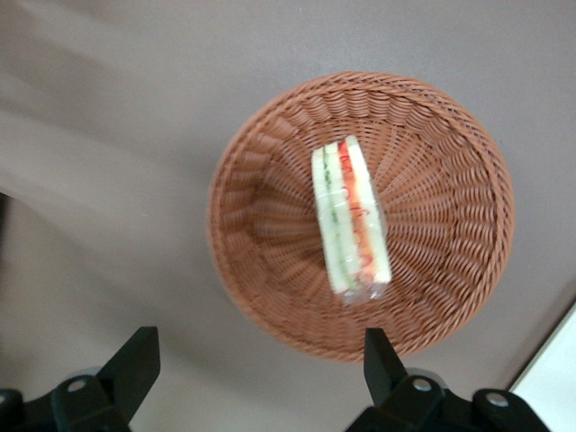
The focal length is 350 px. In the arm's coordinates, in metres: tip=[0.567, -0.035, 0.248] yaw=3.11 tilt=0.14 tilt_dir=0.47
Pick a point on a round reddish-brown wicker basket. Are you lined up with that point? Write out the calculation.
Round reddish-brown wicker basket: pixel (436, 166)
Spot straight below the gripper: (303, 220)
Error right in the image ≈ 0.136 m
Error up in the image ≈ 0.058 m
Image right, in the arm's axes = (cos(yaw), sin(yaw)) = (cos(3.11), sin(3.11)) = (-1.000, 0.032)
Image up, in the arm's axes = (-sin(yaw), cos(yaw)) = (-0.032, -1.000)
Move = error right × image right + error up × image up = 0.136 × (-1.000, 0.032) + 0.058 × (-0.032, -1.000) = (-0.138, -0.054) m
New position = tip + move = (0.567, -0.035) + (-0.138, -0.054) = (0.429, -0.089) m
Distance to move = √((-0.138)² + (-0.054)²) = 0.148 m
Lined up (within 0.02 m)? 0.148 ≥ 0.02, so no
